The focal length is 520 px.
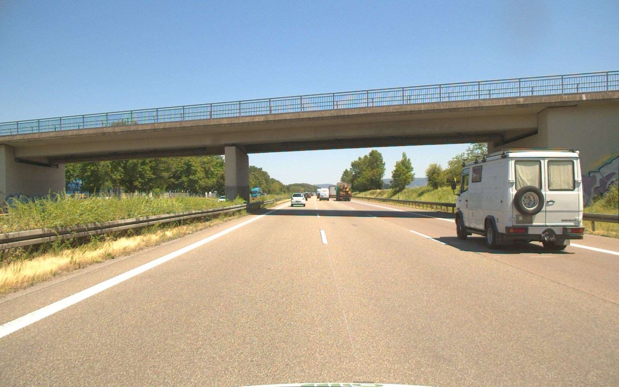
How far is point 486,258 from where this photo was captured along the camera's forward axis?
1255 centimetres

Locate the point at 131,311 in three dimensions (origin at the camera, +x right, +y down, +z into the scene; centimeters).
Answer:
(-238, 151, 678)

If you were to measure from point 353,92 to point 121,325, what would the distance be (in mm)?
30805

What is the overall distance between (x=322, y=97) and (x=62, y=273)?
27631 mm

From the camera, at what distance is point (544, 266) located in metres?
11.0

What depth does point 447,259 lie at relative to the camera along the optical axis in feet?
40.3

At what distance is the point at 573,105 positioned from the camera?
31.8 meters

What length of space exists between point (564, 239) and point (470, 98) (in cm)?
2170

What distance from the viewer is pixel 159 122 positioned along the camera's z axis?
133 ft

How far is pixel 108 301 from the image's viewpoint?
294 inches

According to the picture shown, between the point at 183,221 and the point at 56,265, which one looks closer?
the point at 56,265

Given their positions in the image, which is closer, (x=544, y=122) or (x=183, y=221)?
(x=183, y=221)

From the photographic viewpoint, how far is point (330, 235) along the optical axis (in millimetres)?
19310

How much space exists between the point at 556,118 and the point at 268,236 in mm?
21905

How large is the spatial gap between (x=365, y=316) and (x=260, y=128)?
33.7 m

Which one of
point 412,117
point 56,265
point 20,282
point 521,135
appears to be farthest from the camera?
point 521,135

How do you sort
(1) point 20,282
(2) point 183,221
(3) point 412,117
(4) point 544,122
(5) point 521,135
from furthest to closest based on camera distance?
(5) point 521,135 > (3) point 412,117 > (4) point 544,122 > (2) point 183,221 > (1) point 20,282

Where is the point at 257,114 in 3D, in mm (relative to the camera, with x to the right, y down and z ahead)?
(-4172, -5249, 37866)

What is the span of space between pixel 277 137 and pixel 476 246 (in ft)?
85.1

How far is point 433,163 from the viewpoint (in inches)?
2899

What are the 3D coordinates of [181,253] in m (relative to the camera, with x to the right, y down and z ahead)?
(-3.49, 1.57, 13.66)

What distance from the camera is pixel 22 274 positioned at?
30.1 ft

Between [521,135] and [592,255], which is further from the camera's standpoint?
[521,135]
